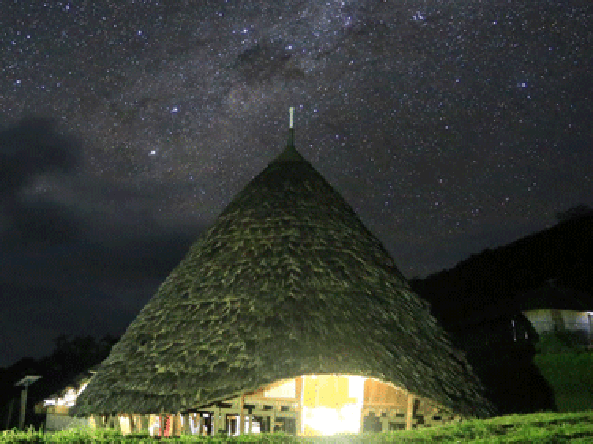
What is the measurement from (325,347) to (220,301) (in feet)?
8.52

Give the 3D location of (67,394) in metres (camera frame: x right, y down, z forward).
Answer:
(-10.23, 7.74, 25.66)

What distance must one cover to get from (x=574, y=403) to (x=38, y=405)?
77.3 ft

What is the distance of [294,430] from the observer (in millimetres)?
11267

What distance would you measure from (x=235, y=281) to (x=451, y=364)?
4731mm

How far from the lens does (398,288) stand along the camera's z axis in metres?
13.7

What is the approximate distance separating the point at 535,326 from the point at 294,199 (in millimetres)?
25076

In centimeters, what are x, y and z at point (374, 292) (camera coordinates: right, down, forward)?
(163, 150, 1277)

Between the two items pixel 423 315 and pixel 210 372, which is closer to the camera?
pixel 210 372

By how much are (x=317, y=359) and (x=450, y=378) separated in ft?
10.5

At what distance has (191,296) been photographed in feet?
41.0

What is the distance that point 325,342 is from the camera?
10528 mm

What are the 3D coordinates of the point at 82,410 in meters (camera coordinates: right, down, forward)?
(-4.20, 3.72, 11.34)

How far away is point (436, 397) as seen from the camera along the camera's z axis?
1093cm

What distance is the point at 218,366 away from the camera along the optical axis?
1050 centimetres

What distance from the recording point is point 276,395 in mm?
13708

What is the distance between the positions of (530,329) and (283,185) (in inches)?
961

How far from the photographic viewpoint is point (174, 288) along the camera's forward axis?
43.7 ft

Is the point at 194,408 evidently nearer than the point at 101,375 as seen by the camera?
Yes

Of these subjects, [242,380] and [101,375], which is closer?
[242,380]

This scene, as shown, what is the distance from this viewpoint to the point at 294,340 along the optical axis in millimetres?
10492
